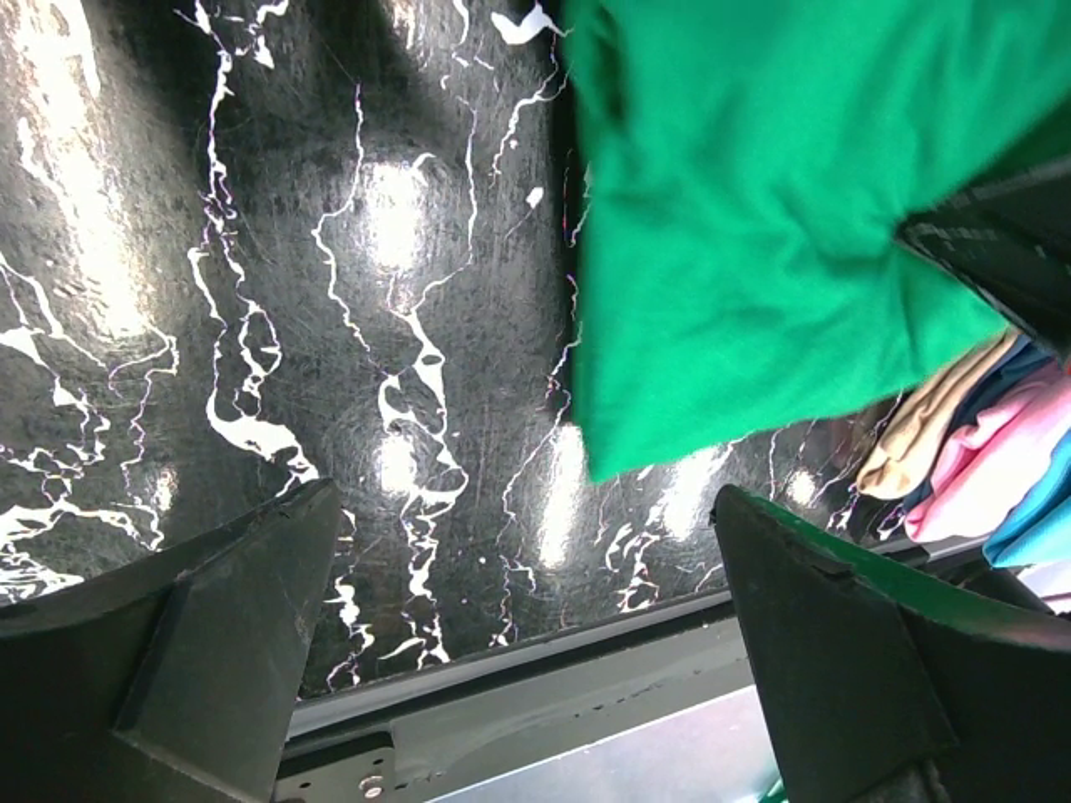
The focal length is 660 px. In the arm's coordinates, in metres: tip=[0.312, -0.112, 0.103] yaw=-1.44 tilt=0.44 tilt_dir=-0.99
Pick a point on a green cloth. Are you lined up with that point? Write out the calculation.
Green cloth: pixel (748, 84)
Spot straight below the gripper: (424, 304)
Error right in the picture ≈ 0.095 m
Error up in the picture ≈ 0.065 m
Picture right, in the arm's axes = (cos(yaw), sin(yaw)) = (cos(-1.44), sin(-1.44)) = (0.130, -0.991)
Picture up, in the arm's axes = (-sin(yaw), cos(yaw)) = (0.991, 0.130)
Move = error right · picture right + error up · picture up = 0.095 · (0.130, -0.991) + 0.065 · (0.991, 0.130) = (0.077, -0.086) m
Target = tip + move = (0.312, -0.112) + (0.077, -0.086) = (0.389, -0.198) m
Length of the move = √(0.077² + (-0.086)²) = 0.115 m
Lined up (within 0.02 m)? 0.115 ≥ 0.02, so no
